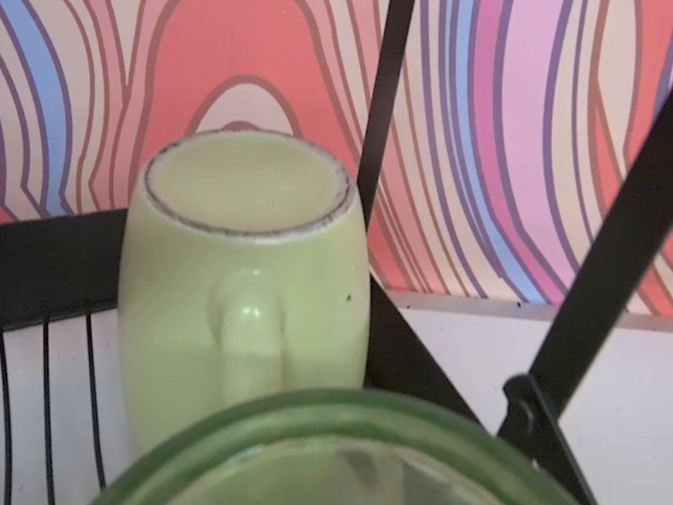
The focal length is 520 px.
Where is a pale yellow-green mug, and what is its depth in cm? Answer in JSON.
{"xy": [244, 283], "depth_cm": 12.9}
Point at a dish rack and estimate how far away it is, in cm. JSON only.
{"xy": [1, 273], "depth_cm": 21.1}
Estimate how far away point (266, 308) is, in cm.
13.0
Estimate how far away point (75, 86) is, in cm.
27.9
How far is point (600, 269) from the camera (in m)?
0.110
